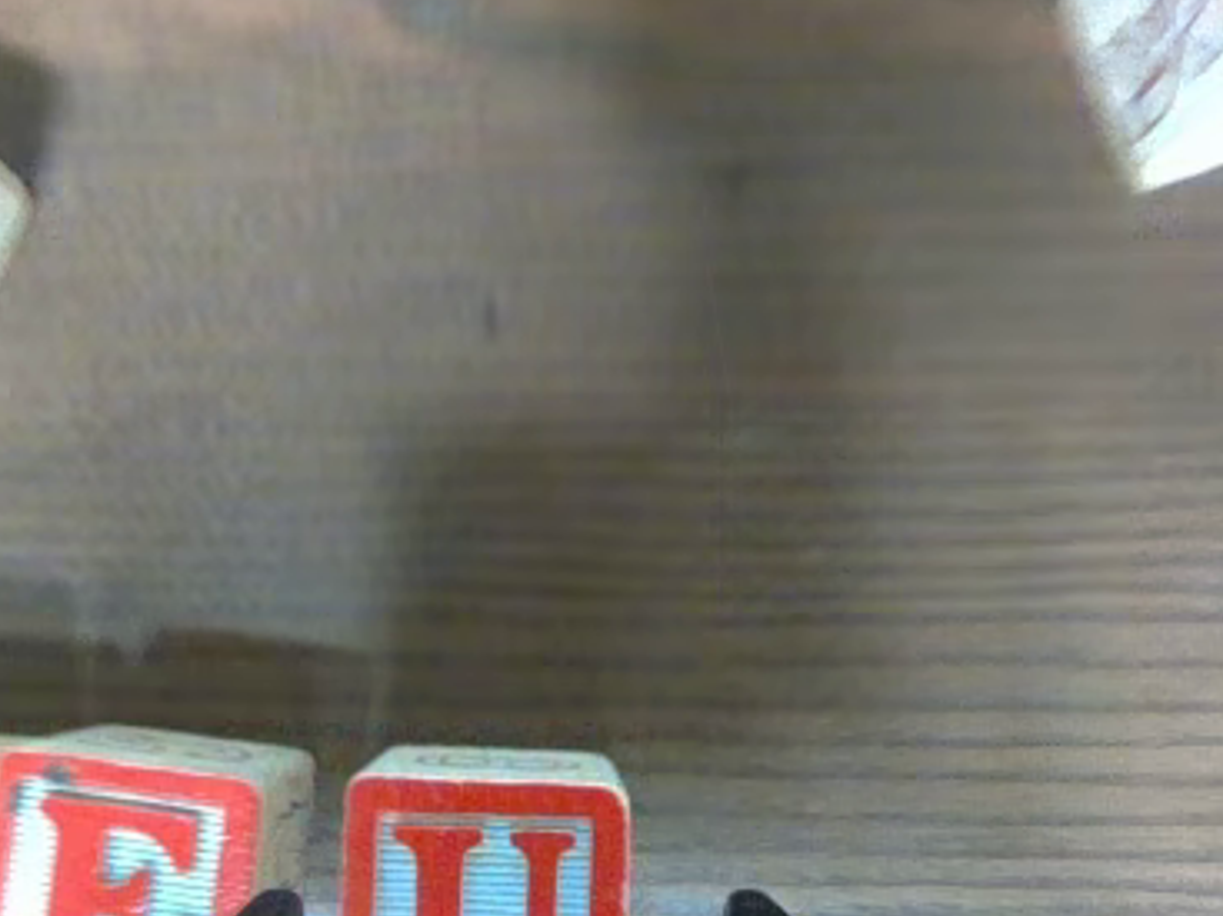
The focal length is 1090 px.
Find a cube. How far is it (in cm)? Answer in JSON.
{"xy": [484, 827], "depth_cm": 11.3}
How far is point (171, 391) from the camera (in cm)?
14.7
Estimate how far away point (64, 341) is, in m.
0.148
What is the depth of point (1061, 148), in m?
0.145
